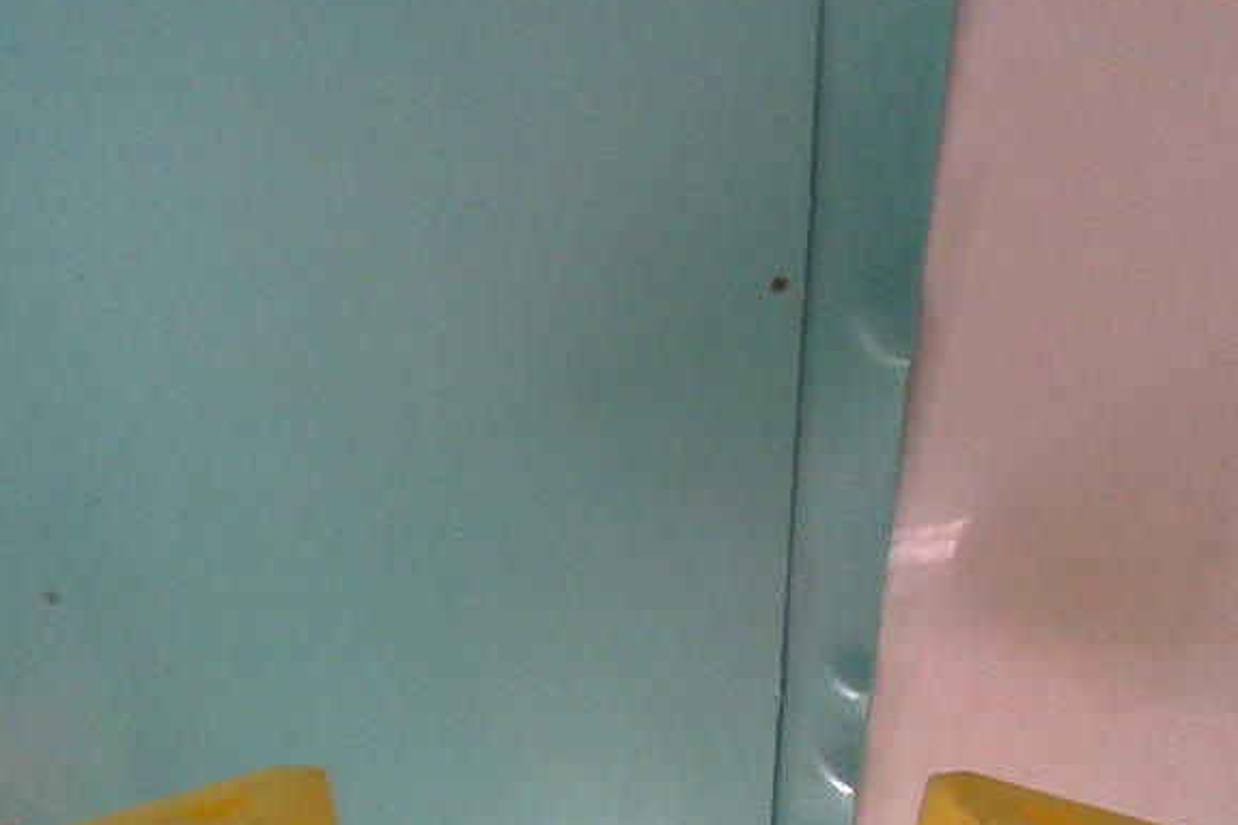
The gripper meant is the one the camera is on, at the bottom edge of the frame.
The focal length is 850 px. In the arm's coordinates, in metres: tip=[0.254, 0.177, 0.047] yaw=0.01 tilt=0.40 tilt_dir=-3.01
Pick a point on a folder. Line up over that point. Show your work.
Folder: pixel (401, 418)
Going straight down, the gripper lands at: (713, 640)
Offset right in the picture ≈ -0.049 m
Offset up in the picture ≈ 0.026 m
Picture right, in the arm's axes = (cos(yaw), sin(yaw)) = (cos(0.01), sin(0.01)) = (1.000, 0.010)
Picture up, in the arm's axes = (-sin(yaw), cos(yaw)) = (-0.010, 1.000)
Move = offset right × picture right + offset up × picture up = -0.049 × (1.000, 0.010) + 0.026 × (-0.010, 1.000) = (-0.049, 0.026) m
New position = tip + move = (0.254, 0.177) + (-0.049, 0.026) = (0.205, 0.203) m
Length of the move = √((-0.049)² + 0.026²) = 0.055 m
Lined up before moving (within 0.02 m)? 0.055 ≥ 0.02, so no
